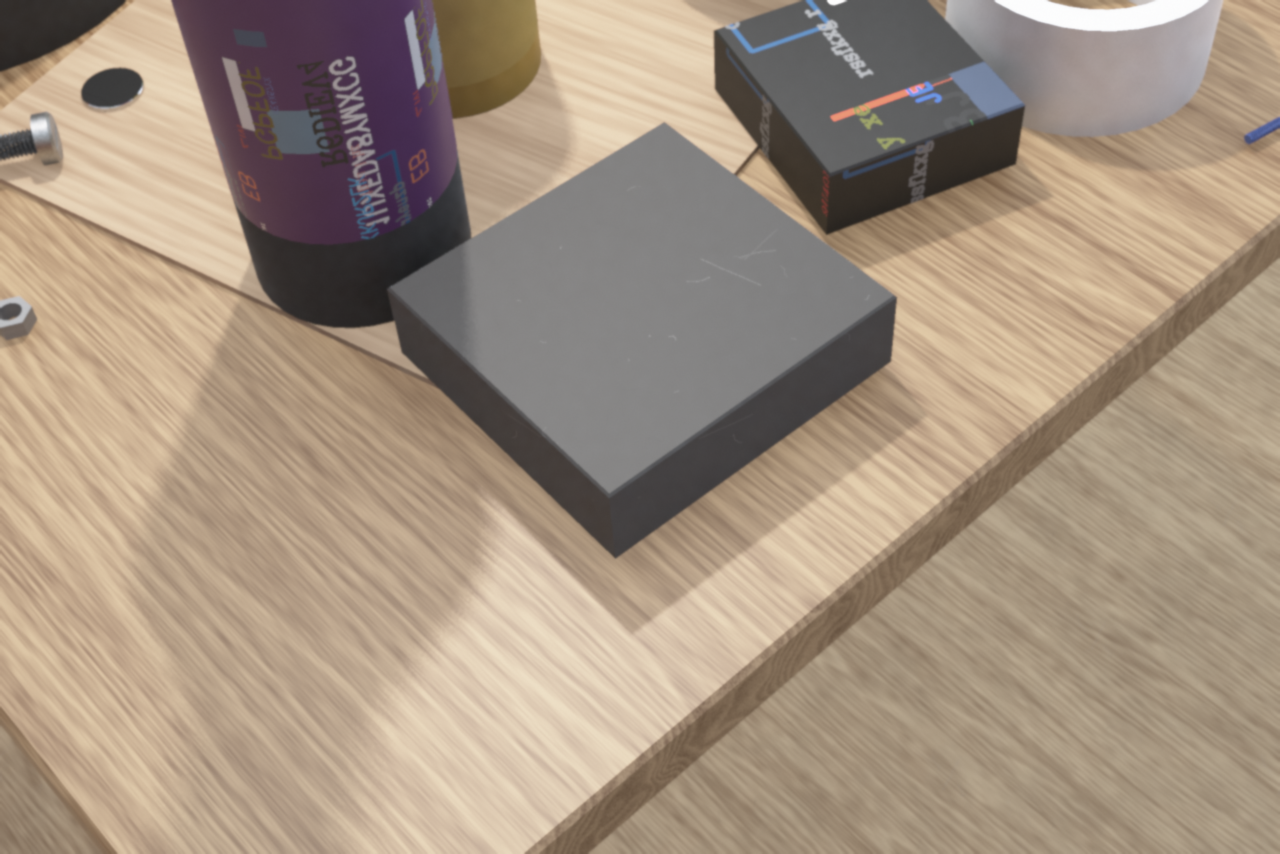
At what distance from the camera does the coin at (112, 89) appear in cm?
67.9 cm
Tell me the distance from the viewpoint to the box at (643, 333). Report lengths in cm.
54.7 cm
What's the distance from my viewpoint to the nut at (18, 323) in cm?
60.1 cm
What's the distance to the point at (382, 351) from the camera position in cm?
59.0 cm
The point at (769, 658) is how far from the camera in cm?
51.5 cm
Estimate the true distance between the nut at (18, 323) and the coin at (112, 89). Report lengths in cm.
12.2 cm
